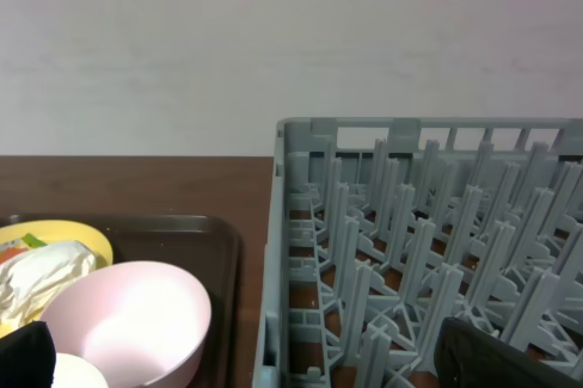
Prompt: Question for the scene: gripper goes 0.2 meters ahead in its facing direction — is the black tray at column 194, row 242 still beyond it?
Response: Yep.

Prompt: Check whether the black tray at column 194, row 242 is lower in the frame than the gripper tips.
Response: Nope.

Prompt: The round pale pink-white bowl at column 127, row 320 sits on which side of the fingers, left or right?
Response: Left.

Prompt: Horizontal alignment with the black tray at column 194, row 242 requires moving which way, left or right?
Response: Left.

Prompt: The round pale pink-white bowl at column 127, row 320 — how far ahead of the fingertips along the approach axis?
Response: Approximately 166 millimeters.

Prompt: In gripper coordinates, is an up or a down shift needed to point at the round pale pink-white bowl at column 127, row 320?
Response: Down.

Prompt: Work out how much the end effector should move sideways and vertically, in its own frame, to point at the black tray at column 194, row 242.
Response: Left: 47 millimeters, then down: 129 millimeters.

